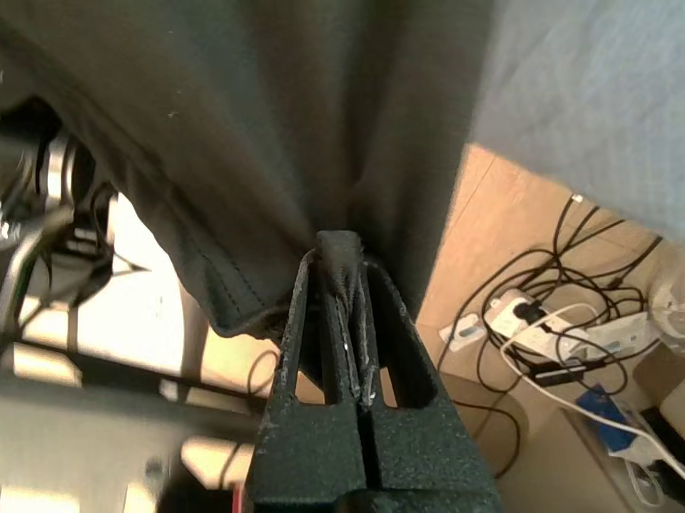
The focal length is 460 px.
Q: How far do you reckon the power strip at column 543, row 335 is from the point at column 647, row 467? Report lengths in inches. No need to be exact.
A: Around 13 inches.
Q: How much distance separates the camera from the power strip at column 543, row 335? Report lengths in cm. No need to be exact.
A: It's about 92 centimetres away.
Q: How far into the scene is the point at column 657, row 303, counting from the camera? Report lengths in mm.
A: The camera is 900 millimetres from the point at column 657, row 303.
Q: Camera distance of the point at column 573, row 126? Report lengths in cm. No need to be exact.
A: I'd estimate 22 centimetres.
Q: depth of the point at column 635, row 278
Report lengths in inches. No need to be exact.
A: Close to 35 inches.
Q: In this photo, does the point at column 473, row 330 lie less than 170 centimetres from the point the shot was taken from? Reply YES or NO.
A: YES.
